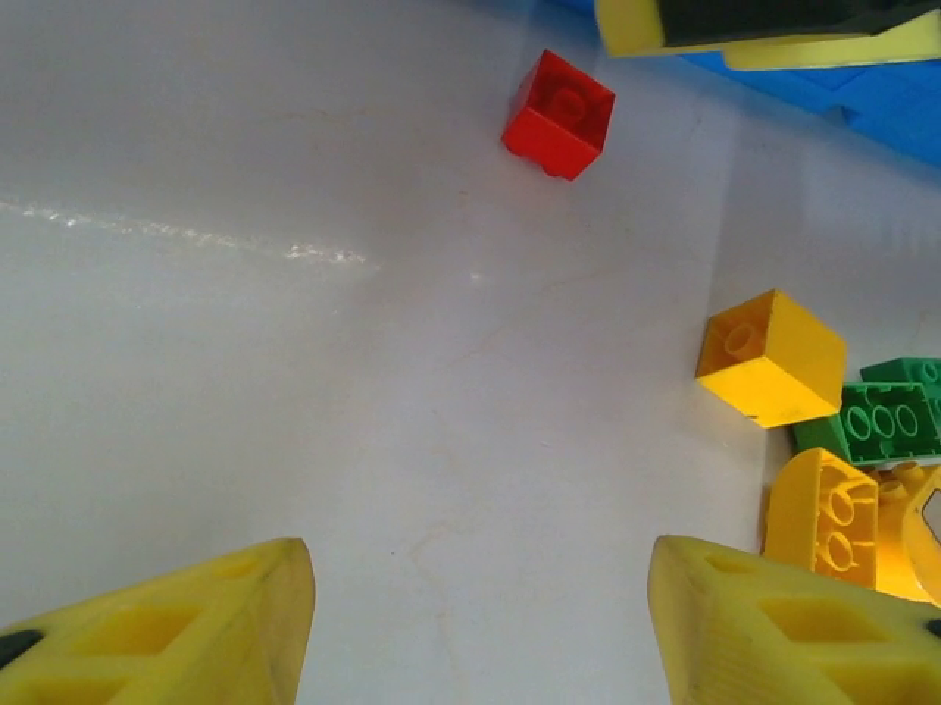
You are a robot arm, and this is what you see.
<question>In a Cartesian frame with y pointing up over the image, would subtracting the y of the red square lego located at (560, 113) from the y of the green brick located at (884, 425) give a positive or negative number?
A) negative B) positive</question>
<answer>A</answer>
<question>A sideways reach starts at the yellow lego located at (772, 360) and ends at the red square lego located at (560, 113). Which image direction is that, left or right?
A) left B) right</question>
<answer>A</answer>
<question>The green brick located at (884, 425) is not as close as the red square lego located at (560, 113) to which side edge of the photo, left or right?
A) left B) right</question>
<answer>A</answer>
